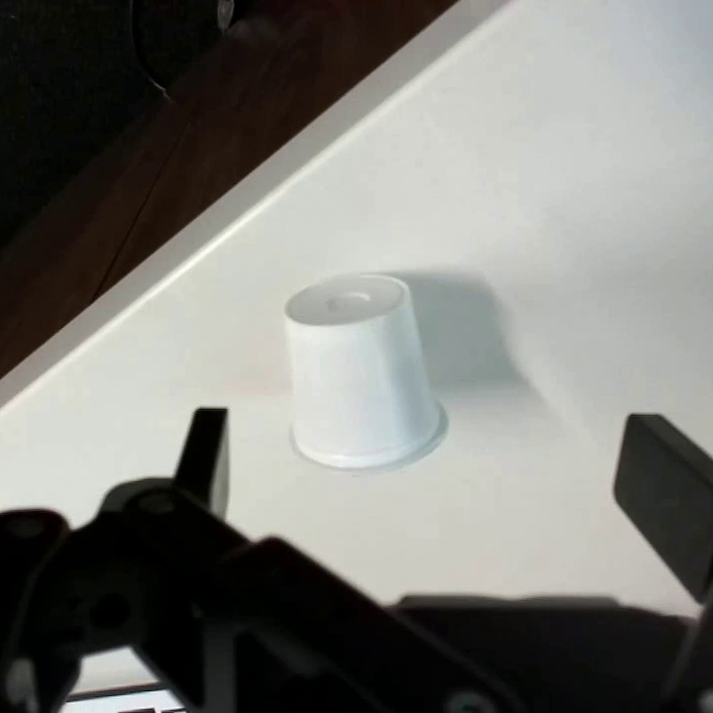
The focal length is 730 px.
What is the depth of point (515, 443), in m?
0.27
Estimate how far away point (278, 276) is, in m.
0.23
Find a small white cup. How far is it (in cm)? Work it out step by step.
Pixel: (370, 422)
Endpoints: (360, 275), (371, 467)
Span in pixels = sqrt((371 - 360)**2 + (467 - 275)**2) = 192 px
True span ~ 5.9 cm
Depth = focal length * true span / span in pixels = 730 * 5.9 / 192 = 22.4 cm
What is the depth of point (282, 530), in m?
0.30
